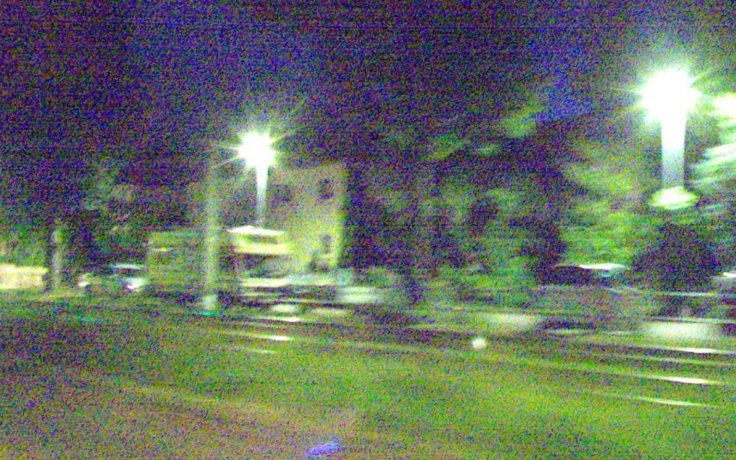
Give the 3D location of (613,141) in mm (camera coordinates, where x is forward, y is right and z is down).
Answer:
(26421, 7824, -2745)

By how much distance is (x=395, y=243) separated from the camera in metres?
32.1

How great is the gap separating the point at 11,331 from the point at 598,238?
58.7ft

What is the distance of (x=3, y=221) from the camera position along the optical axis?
191ft

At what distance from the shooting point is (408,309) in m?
20.6

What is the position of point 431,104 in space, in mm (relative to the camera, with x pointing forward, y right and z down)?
(21354, 1613, -3043)

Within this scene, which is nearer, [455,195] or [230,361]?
[230,361]

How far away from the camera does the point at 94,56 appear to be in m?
36.5

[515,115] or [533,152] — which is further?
[533,152]

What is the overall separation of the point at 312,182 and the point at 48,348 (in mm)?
36089

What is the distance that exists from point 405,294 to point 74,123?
1982 cm

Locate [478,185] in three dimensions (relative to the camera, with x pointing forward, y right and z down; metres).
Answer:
(29.17, 3.84, -1.48)

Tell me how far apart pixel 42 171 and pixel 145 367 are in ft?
109

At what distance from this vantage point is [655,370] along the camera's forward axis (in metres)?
10.7

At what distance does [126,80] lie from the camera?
3748cm

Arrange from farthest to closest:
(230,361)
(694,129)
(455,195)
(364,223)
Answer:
(364,223) > (694,129) > (455,195) > (230,361)

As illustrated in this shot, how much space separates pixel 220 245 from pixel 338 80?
28.2 feet

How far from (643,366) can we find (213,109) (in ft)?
61.5

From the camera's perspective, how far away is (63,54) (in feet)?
116

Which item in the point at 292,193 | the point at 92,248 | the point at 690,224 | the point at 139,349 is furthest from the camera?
the point at 92,248

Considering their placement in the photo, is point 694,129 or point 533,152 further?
point 533,152

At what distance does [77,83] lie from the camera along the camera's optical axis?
117 ft

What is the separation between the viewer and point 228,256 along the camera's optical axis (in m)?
29.8
